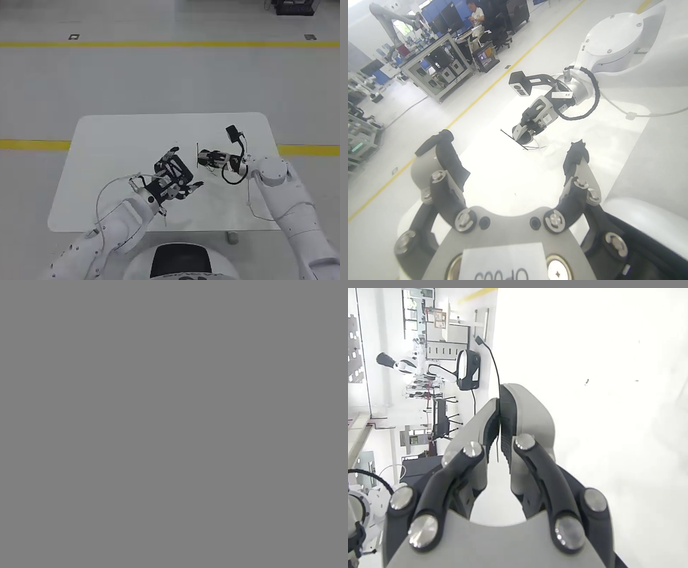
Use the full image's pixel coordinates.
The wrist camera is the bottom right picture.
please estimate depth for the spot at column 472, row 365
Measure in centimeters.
285.4cm

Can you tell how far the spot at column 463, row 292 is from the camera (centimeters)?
352.8cm

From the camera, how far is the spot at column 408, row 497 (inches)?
2.8in

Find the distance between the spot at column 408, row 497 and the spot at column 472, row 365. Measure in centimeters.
304.0cm

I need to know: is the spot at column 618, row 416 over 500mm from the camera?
no

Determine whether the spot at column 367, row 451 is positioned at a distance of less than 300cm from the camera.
no

